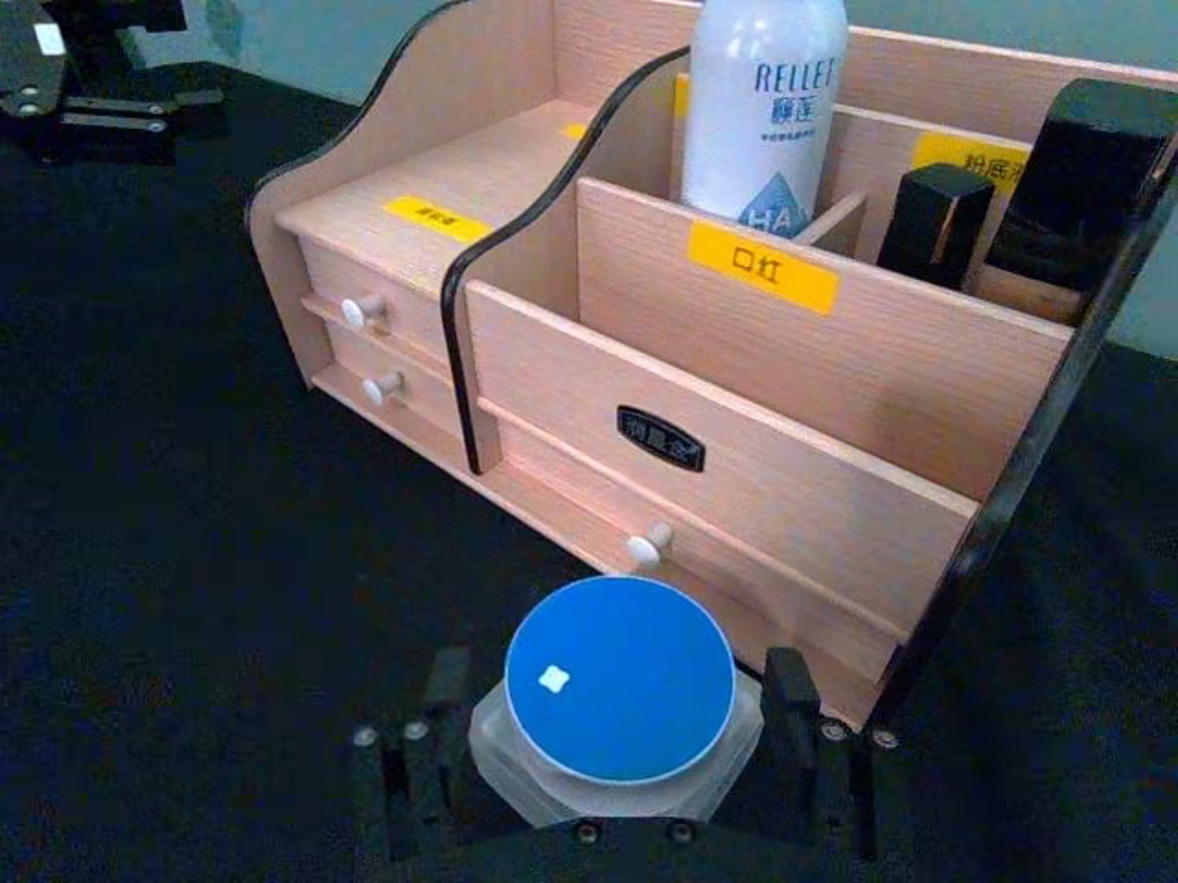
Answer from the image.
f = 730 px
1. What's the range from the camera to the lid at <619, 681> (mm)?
approx. 165mm
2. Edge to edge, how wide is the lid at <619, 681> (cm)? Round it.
approx. 5cm
